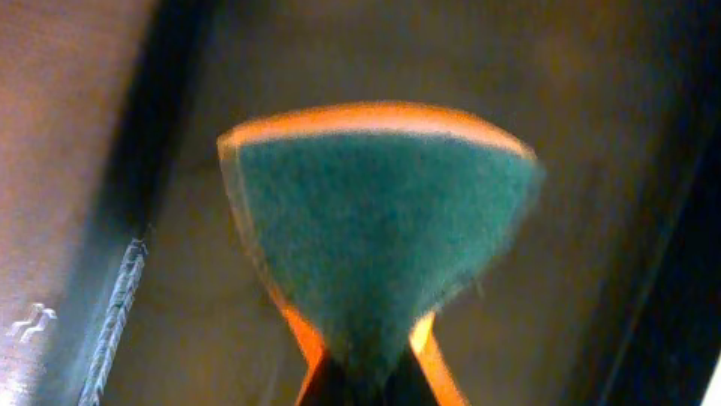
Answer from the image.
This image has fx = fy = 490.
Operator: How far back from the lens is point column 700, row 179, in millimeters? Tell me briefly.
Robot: Point column 700, row 179 lies at roughly 180mm from the camera.
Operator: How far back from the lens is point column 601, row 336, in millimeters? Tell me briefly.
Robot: Point column 601, row 336 lies at roughly 184mm from the camera.
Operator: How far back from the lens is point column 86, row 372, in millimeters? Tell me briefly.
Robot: Point column 86, row 372 lies at roughly 178mm from the camera.
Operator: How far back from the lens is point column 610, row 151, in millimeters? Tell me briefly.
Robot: Point column 610, row 151 lies at roughly 177mm from the camera.
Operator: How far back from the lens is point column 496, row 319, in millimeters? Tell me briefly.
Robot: Point column 496, row 319 lies at roughly 181mm from the camera.
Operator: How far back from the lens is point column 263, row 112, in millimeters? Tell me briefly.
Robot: Point column 263, row 112 lies at roughly 171mm from the camera.
